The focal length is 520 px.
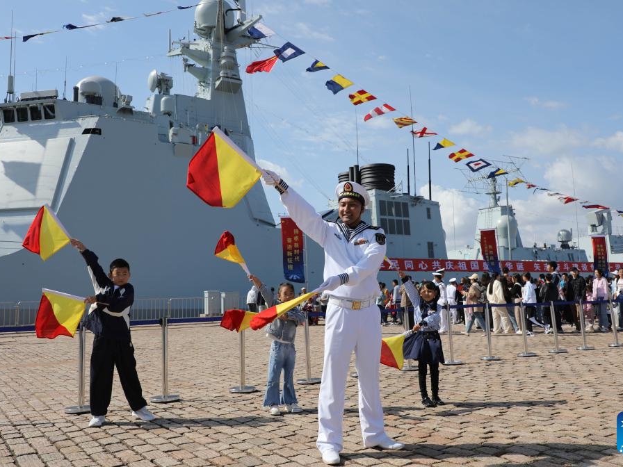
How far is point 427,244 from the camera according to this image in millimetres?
30321

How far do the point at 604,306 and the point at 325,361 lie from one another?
1296 cm

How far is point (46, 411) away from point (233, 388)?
219 cm

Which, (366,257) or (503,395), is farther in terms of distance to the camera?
(503,395)

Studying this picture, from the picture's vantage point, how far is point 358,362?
416 cm

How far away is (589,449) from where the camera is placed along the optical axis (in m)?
3.82

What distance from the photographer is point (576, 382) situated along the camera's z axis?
21.9 ft

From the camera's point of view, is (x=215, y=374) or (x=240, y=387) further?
(x=215, y=374)

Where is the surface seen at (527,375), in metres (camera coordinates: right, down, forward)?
(3.11, 2.05, 7.45)

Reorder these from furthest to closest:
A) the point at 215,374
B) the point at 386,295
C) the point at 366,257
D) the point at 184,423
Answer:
the point at 386,295
the point at 215,374
the point at 184,423
the point at 366,257

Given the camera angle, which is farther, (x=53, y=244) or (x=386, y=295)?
(x=386, y=295)

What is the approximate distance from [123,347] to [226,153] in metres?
2.43

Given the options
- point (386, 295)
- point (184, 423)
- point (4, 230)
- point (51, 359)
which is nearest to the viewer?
point (184, 423)

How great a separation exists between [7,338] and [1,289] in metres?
1.87

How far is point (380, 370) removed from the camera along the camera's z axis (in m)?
8.60

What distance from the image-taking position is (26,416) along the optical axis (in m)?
5.58

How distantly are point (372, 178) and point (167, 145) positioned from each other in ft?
43.9

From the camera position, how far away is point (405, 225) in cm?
2957

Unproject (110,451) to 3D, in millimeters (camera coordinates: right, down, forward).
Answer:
(-1626, 1763, 4256)

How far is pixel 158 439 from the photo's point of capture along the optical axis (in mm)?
4590

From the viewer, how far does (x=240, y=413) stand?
5.59 metres

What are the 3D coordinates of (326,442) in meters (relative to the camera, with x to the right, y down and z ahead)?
(0.11, 1.55, 3.87)

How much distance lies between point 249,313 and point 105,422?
197cm
